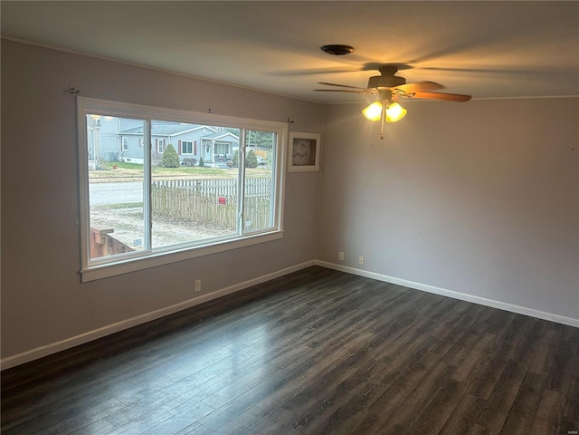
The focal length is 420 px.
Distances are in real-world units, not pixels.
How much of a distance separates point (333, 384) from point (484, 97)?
11.5 feet

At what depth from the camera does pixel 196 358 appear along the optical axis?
137 inches

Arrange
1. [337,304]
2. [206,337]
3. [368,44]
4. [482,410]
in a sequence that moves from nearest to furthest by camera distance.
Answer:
1. [368,44]
2. [482,410]
3. [206,337]
4. [337,304]

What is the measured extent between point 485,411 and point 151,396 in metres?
2.34

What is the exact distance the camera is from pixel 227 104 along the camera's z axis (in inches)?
180

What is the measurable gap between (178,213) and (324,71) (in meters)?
2.08

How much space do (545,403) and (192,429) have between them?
2525mm

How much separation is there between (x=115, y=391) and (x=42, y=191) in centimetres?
157

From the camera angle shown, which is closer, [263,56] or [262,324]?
[263,56]

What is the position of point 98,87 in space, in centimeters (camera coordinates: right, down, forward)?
(-156, -106, 343)

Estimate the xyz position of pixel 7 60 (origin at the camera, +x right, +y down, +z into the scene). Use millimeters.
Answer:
(-1933, -1077, 2885)

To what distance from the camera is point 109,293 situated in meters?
3.76

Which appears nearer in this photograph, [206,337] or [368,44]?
[368,44]

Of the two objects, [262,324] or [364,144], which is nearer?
[262,324]

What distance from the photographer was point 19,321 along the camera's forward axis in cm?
318

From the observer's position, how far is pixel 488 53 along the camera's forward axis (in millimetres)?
2615

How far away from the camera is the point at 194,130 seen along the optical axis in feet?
14.4

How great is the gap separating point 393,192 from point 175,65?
126 inches

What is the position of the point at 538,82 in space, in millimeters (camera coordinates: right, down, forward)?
(2142, -1162, 3613)

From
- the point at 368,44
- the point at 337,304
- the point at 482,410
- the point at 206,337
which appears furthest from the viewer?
the point at 337,304

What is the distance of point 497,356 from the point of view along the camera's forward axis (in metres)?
3.77

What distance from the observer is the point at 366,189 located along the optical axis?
18.9 ft

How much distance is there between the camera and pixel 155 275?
13.6ft
